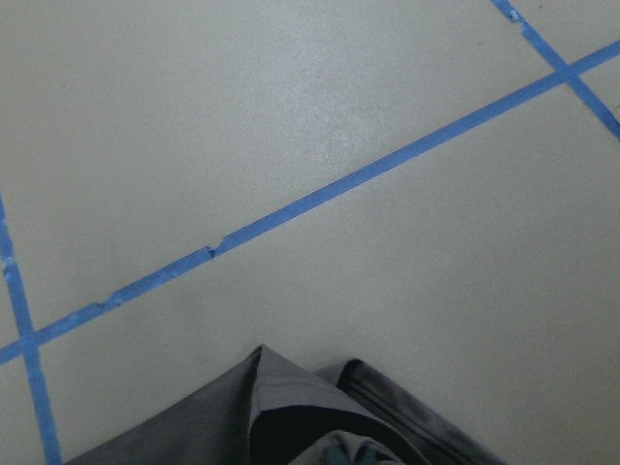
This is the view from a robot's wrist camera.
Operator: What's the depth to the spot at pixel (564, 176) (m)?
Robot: Approximately 0.283m.
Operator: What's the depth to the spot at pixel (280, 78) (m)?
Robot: Approximately 0.336m.
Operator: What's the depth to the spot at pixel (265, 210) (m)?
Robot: Approximately 0.297m.
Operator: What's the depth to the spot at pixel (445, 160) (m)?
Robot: Approximately 0.296m.
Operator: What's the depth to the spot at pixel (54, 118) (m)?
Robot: Approximately 0.347m.
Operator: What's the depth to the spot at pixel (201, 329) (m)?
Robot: Approximately 0.274m.
